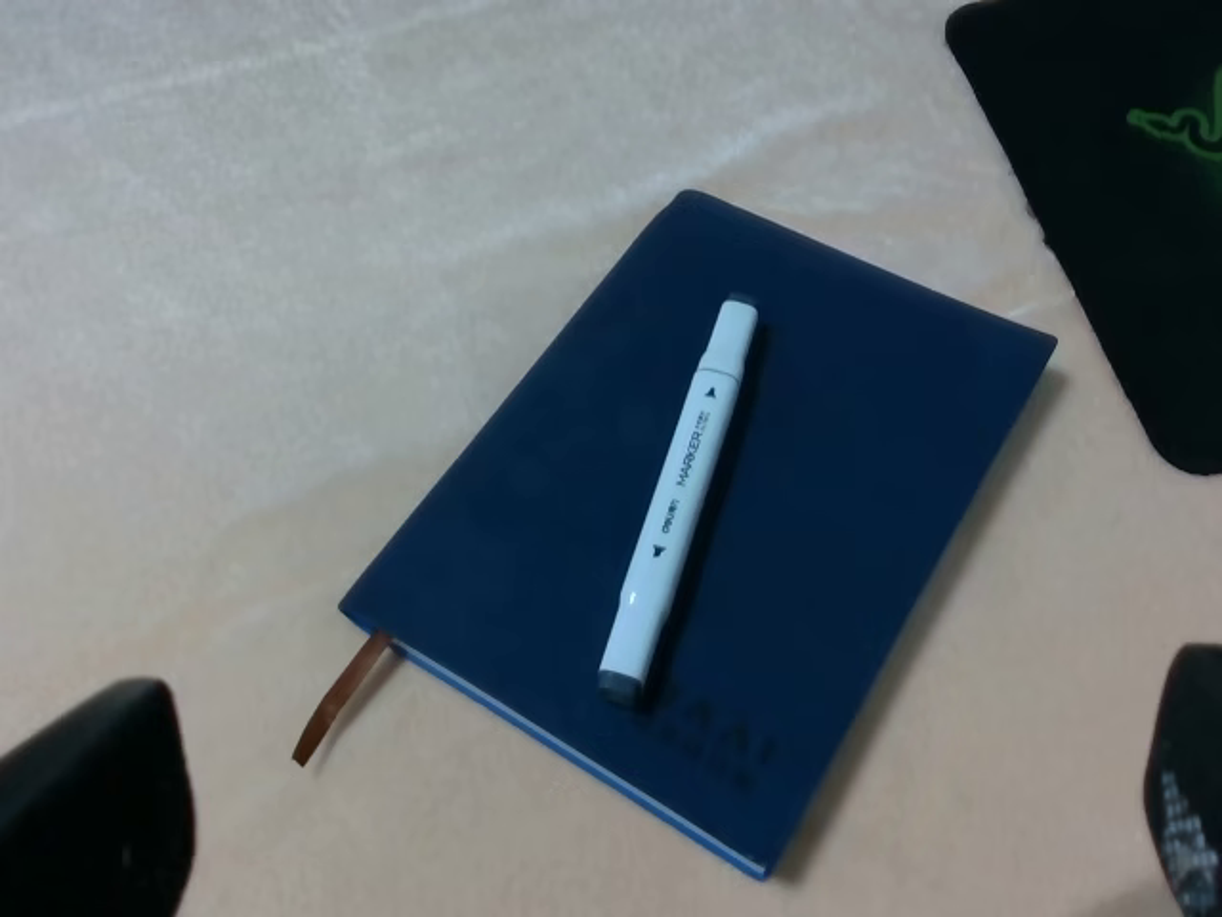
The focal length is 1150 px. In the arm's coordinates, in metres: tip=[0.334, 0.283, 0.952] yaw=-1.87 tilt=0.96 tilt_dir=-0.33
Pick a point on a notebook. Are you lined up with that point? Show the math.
Notebook: pixel (842, 497)
Where the gripper would land if lowered straight down: below the picture
Error right in the picture: about 0.077 m
Error up in the picture: about 0.149 m
Picture right, in the arm's axes = (cos(yaw), sin(yaw)) = (cos(-1.87), sin(-1.87)) = (-0.295, -0.956)
Picture up, in the arm's axes = (-sin(yaw), cos(yaw)) = (0.956, -0.295)
Move = error right * picture right + error up * picture up = 0.077 * (-0.295, -0.956) + 0.149 * (0.956, -0.295) = (0.120, -0.118) m
Goal = tip + move = (0.334, 0.283) + (0.120, -0.118) = (0.454, 0.165) m
Distance to move = sqrt(0.120^2 + (-0.118)^2) = 0.168 m
Lined up (within 0.02 m)? 0.168 >= 0.02, so no
